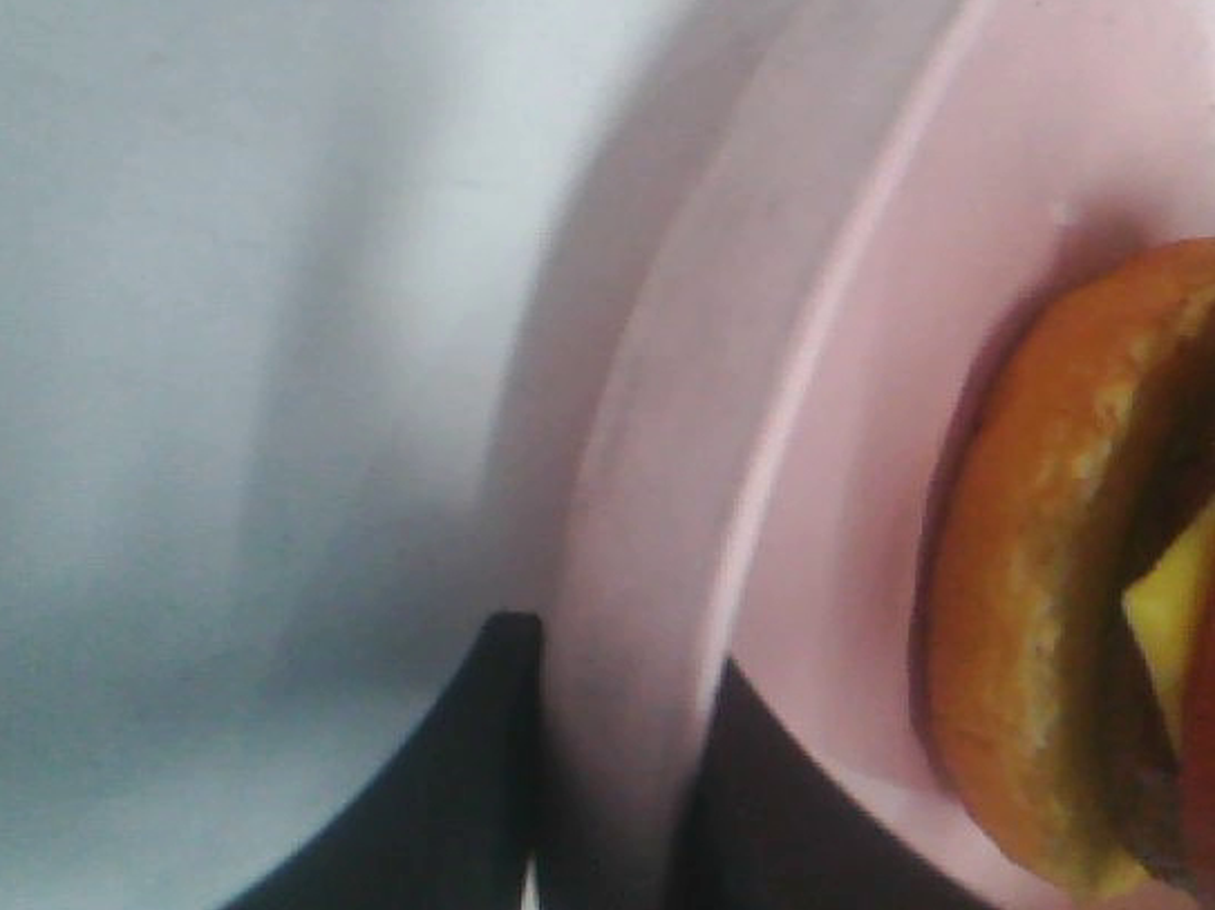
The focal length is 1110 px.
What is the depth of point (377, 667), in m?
0.12
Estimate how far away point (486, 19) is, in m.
0.11
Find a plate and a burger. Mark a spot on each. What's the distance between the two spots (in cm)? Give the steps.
Plate: at (1008, 99), depth: about 14.2 cm
Burger: at (1117, 569), depth: about 13.7 cm
Difference across the image: about 6.0 cm
Depth difference = 14.2 - 13.7 = 0.5 cm
Total distance = sqrt(difference across the image^2 + depth difference^2) = sqrt(6.0^2 + 0.5^2) = 6.0 cm
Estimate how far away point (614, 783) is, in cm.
8.7
